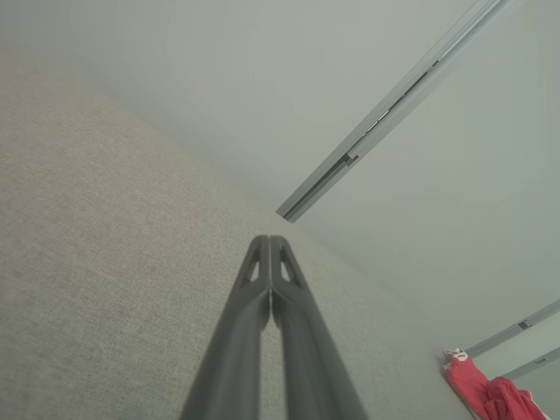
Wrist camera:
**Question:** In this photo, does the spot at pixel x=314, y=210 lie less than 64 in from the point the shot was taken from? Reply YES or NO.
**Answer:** YES

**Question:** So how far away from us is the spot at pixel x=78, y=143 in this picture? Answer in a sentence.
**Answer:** Its depth is about 10.6 in.

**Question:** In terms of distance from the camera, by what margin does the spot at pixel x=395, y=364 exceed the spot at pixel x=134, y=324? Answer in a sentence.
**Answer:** It's 7.5 in farther away.

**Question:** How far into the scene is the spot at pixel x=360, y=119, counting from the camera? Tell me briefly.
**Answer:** 25.0 in from the camera.

